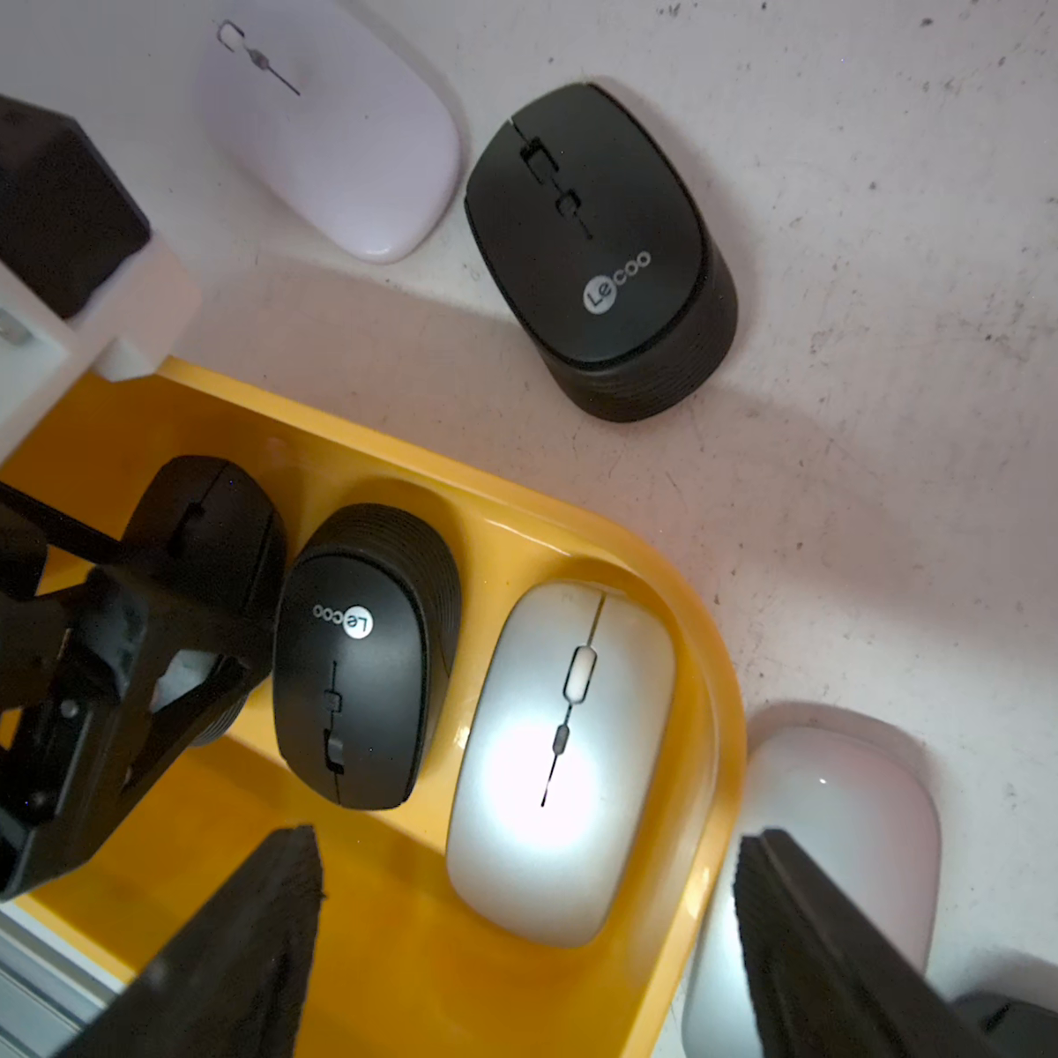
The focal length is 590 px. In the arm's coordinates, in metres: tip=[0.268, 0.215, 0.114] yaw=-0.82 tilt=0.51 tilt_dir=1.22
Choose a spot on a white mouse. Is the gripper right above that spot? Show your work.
White mouse: pixel (317, 104)
Going straight down, the gripper lands at: (615, 710)
Gap right in the picture ~ -0.114 m
Gap up in the picture ~ 0.193 m
Picture right, in the arm's axes = (cos(yaw), sin(yaw)) = (cos(-0.82), sin(-0.82)) = (0.682, -0.731)
Picture up, in the arm's axes = (-sin(yaw), cos(yaw)) = (0.731, 0.682)
Move = gap right * picture right + gap up * picture up = -0.114 * (0.682, -0.731) + 0.193 * (0.731, 0.682) = (0.063, 0.215) m
New position = tip + move = (0.268, 0.215) + (0.063, 0.215) = (0.331, 0.430) m
Length of the move = sqrt(0.063**2 + 0.215**2) = 0.224 m
Lined up (within 0.02 m)? 0.224 >= 0.02, so no
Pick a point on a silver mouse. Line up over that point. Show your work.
Silver mouse: pixel (570, 718)
Going straight down, the gripper lands at: (615, 710)
Gap right in the picture ~ -0.013 m
Gap up in the picture ~ -0.003 m
Picture right, in the arm's axes = (cos(yaw), sin(yaw)) = (cos(-0.82), sin(-0.82)) = (0.682, -0.731)
Picture up, in the arm's axes = (-sin(yaw), cos(yaw)) = (0.731, 0.682)
Move = gap right * picture right + gap up * picture up = -0.013 * (0.682, -0.731) + (-0.003) * (0.731, 0.682) = (-0.011, 0.007) m
New position = tip + move = (0.268, 0.215) + (-0.011, 0.007) = (0.257, 0.222) m
Length of the move = sqrt((-0.011)**2 + 0.007**2) = 0.013 m
Lined up before moving (within 0.02 m)? 0.013 < 0.02, so yes
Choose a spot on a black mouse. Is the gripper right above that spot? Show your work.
Black mouse: pixel (599, 255)
Going straight down, the gripper lands at: (615, 710)
Gap right in the picture ~ -0.005 m
Gap up in the picture ~ 0.122 m
Picture right, in the arm's axes = (cos(yaw), sin(yaw)) = (cos(-0.82), sin(-0.82)) = (0.682, -0.731)
Picture up, in the arm's axes = (-sin(yaw), cos(yaw)) = (0.731, 0.682)
Move = gap right * picture right + gap up * picture up = -0.005 * (0.682, -0.731) + 0.122 * (0.731, 0.682) = (0.086, 0.087) m
New position = tip + move = (0.268, 0.215) + (0.086, 0.087) = (0.354, 0.302) m
Length of the move = sqrt(0.086**2 + 0.087**2) = 0.122 m
Lined up (within 0.02 m)? 0.122 >= 0.02, so no
